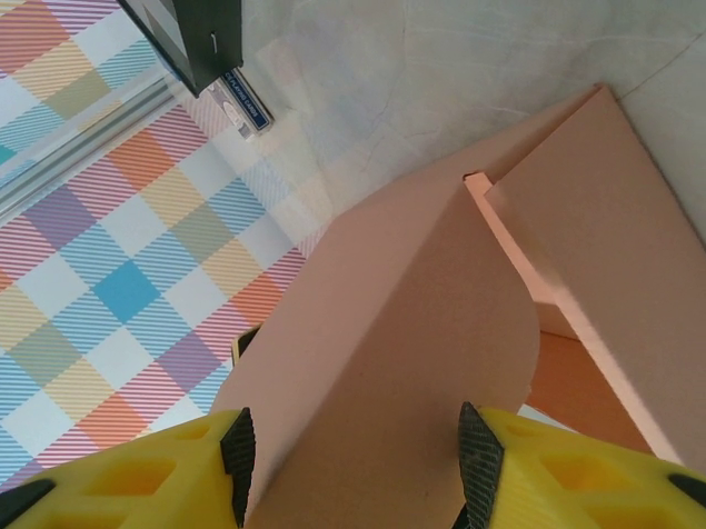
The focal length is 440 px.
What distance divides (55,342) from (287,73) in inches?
29.55

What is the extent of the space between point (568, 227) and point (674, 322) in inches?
1.58

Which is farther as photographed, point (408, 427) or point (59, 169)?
point (59, 169)

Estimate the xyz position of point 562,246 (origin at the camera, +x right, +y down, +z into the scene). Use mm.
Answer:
(49, -4, 103)

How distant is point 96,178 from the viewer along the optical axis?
0.785 m

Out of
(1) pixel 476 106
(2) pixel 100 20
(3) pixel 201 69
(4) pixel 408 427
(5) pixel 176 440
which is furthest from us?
(2) pixel 100 20

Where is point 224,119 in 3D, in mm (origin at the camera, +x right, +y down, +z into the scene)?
(-158, -178, 533)

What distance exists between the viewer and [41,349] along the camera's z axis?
76.1cm

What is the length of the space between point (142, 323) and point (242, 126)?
0.575 metres

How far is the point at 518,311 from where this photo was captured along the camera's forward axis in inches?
4.52

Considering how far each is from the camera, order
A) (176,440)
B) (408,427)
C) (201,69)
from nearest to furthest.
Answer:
(176,440) < (408,427) < (201,69)

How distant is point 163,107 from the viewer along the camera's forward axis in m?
0.806

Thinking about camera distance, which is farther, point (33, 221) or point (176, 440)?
point (33, 221)

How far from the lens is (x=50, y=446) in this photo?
0.761 m

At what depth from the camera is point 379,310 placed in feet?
0.337

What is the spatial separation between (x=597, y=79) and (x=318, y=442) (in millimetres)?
106

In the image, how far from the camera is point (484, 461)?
7.5 centimetres

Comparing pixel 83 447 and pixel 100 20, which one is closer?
pixel 100 20

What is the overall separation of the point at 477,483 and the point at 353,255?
0.101 metres

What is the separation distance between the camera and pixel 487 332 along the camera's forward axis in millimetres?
111

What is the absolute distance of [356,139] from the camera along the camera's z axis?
0.800 ft

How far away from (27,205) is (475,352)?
89.4 centimetres

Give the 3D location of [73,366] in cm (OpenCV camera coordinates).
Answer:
(-50.2, 18.3, 77.3)
